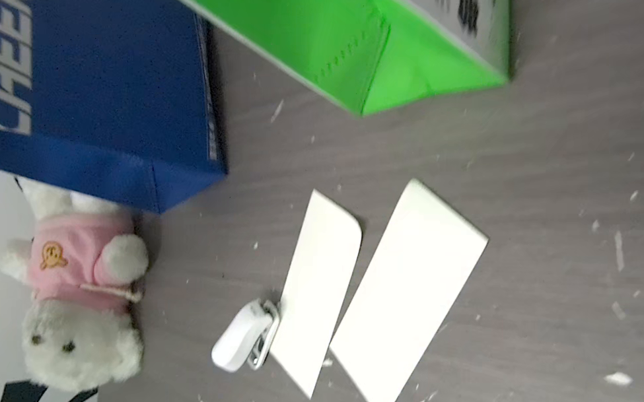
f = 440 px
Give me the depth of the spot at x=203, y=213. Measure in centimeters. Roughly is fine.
Roughly 52 centimeters

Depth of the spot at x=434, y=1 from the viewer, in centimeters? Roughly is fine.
Roughly 19 centimeters

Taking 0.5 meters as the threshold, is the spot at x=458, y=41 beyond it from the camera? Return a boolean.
False

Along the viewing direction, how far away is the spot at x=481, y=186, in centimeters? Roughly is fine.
Roughly 25 centimeters

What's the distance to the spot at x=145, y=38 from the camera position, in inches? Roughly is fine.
Roughly 19 inches

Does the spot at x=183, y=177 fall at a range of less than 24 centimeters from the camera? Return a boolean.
False

